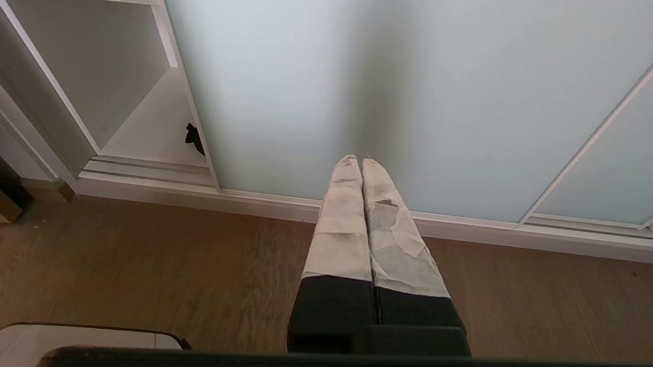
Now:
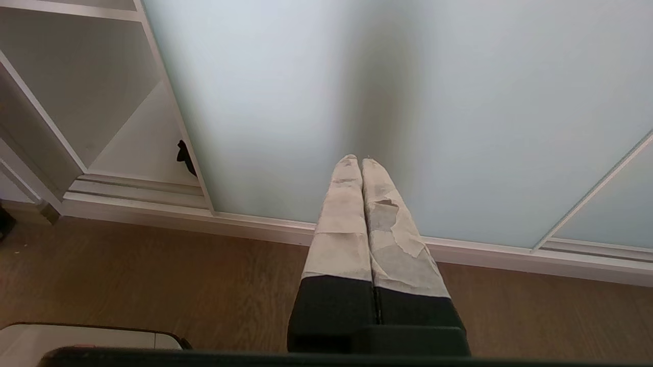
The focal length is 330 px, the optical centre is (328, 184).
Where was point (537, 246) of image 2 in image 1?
[522, 221]
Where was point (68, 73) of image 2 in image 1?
[84, 58]
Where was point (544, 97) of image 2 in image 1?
[524, 74]
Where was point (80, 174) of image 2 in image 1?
[94, 155]
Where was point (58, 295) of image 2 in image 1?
[76, 265]
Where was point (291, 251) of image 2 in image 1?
[293, 227]
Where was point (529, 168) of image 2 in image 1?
[513, 143]
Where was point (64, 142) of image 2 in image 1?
[79, 124]
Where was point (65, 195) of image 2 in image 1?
[80, 174]
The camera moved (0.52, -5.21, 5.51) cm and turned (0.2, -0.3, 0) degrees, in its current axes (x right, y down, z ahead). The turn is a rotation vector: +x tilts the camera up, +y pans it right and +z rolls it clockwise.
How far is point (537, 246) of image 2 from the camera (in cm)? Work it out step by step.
Same point in image 1: (522, 221)
Lens distortion: small
With the camera's turn undone = (522, 221) rotated by (-0.2, 0.3, 0) degrees = (524, 222)
Disparity in y = 222 - 246 = -24 px
Pixels from centre = 222 - 184 = 38 px
Depth = (focal length × move down - pixels from centre × move ahead) / disparity = (330 × (-5.21) - 38 × 5.51) / (-24) = (-1719.3 - 209.38) / (-24) = -1928.68 / (-24) = 80.4 cm
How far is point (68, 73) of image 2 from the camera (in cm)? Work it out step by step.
Same point in image 1: (84, 58)
Lens distortion: small
With the camera's turn undone = (84, 58) rotated by (-0.2, 0.3, 0) degrees = (87, 60)
Disparity in x = 87 - 68 = 19 px
Pixels from centre = 87 - 328 = -241 px
Depth = (focal length × move right - pixels from centre × move ahead) / disparity = (330 × 0.52 - (-241) × 5.51) / 19 = (171.6 - (-1327.91)) / 19 = 1499.51 / 19 = 78.9 cm
